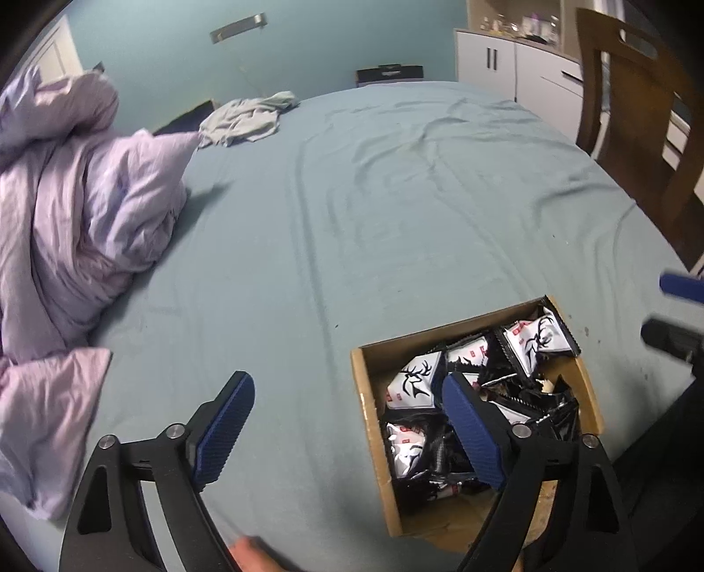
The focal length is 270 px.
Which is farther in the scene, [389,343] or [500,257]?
[500,257]

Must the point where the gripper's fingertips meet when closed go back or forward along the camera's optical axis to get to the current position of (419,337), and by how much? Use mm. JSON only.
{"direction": "forward", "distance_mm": 61}

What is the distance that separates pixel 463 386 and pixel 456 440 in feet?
0.30

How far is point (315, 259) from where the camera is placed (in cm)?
32.9

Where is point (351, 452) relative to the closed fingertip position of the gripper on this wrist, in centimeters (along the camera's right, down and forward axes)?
(0.2, 9.9, 8.1)

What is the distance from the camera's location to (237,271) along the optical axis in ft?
1.11

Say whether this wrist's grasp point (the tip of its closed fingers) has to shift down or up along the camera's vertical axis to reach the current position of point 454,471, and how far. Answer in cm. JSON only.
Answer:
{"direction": "down", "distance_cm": 8.3}

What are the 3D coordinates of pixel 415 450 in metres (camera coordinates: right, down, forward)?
(0.049, 0.112, 0.176)

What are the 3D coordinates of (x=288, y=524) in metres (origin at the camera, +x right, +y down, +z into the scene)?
(-0.055, 0.203, 0.179)

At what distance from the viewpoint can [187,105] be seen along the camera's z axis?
1.18 meters

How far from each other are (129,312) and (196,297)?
0.16 m

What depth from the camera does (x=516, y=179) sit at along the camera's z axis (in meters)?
0.37

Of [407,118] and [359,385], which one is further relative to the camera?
[407,118]

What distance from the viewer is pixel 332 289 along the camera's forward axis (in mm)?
302

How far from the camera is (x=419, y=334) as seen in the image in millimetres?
188

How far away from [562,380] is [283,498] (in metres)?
0.26

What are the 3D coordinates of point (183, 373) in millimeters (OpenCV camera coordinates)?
(-197, 88, 271)

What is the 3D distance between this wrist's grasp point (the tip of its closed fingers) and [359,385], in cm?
4.1

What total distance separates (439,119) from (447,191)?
11.90 inches

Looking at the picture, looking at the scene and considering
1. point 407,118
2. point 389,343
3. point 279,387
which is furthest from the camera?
point 407,118

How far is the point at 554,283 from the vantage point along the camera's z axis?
267 mm

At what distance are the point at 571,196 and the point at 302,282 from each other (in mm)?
479

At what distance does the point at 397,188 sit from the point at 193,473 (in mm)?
411

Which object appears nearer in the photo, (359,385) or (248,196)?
(359,385)

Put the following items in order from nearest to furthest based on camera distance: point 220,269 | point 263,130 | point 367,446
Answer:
1. point 367,446
2. point 220,269
3. point 263,130

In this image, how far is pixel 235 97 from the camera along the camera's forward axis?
1.25 metres

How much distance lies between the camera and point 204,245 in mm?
383
